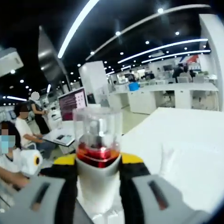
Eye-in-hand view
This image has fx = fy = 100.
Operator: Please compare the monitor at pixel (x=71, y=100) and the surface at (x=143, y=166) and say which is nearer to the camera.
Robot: the surface at (x=143, y=166)
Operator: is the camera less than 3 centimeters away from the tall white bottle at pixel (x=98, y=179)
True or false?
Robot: false
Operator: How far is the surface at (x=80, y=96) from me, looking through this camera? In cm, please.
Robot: 63.9 centimeters
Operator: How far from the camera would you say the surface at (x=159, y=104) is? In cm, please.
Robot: 291.0 centimeters
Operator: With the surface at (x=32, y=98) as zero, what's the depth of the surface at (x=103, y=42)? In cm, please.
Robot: 123.3 centimeters
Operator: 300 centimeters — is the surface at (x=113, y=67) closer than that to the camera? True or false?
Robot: false
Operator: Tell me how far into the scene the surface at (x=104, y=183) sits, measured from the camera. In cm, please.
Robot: 8.2 centimeters
